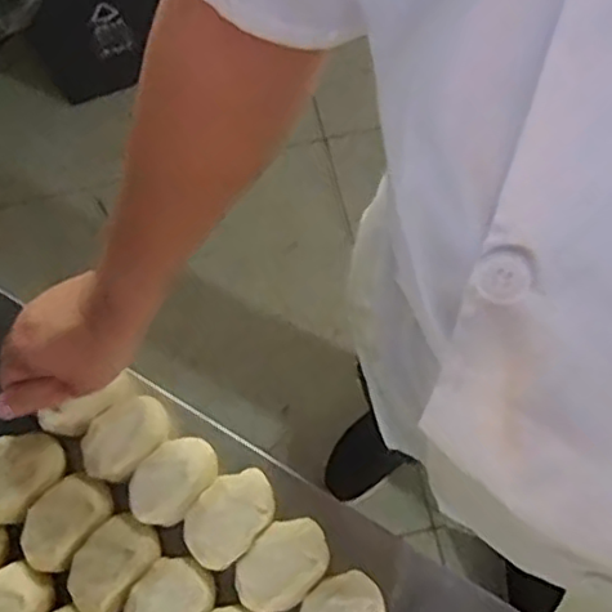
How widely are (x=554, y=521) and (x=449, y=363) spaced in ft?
0.274

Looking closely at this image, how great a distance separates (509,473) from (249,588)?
0.895 ft

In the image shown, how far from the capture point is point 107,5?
1499 millimetres

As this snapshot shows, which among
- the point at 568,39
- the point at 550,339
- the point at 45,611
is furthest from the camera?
the point at 45,611

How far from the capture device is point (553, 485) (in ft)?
0.969

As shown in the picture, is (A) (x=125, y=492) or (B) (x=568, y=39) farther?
(A) (x=125, y=492)

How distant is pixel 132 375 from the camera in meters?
0.577

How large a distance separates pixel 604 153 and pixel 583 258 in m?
0.038

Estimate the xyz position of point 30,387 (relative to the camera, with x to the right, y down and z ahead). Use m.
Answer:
(-0.194, 0.057, 0.534)

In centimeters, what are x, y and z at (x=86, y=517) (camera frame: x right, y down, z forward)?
(-15.4, 14.9, 53.5)

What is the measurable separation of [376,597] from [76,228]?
1.305 m

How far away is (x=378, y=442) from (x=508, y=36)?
1.212 meters

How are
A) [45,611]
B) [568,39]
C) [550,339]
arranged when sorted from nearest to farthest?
1. [568,39]
2. [550,339]
3. [45,611]

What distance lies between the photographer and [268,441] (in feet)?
4.546

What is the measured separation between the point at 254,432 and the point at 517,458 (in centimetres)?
111.6

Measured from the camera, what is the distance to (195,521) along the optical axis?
20.80 inches

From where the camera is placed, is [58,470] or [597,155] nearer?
[597,155]

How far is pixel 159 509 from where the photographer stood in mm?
534

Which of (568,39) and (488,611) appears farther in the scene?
(488,611)

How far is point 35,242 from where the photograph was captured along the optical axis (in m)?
1.617

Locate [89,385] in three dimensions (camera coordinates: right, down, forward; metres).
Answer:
(-0.148, 0.055, 0.519)

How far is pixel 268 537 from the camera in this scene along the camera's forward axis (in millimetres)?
531

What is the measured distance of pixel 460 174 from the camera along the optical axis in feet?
0.881
